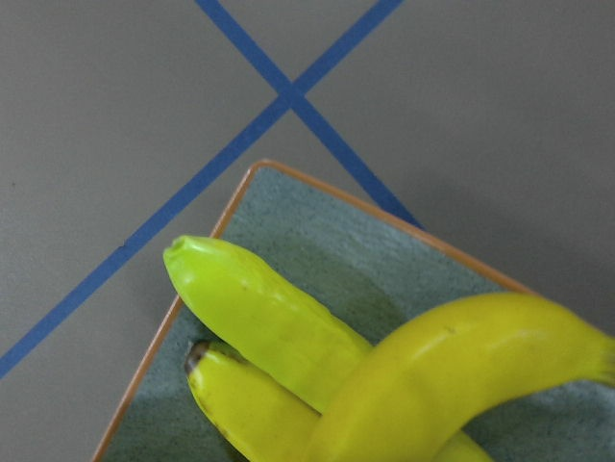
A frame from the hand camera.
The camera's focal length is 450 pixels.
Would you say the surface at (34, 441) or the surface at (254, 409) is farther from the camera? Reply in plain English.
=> The surface at (34, 441), it's more distant.
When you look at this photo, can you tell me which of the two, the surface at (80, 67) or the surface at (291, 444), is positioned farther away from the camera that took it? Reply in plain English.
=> the surface at (80, 67)
